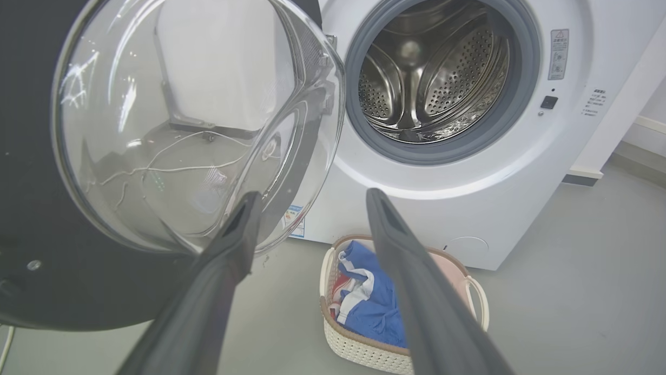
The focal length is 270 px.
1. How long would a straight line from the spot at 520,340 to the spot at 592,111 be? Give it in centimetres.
51.0cm.
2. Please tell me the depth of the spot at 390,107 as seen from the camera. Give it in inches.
34.6in.
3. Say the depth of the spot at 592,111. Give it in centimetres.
44.7cm.
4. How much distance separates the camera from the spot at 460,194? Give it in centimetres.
58.8cm.
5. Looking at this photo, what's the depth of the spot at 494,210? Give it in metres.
0.601m.
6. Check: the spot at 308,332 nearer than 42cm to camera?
No.
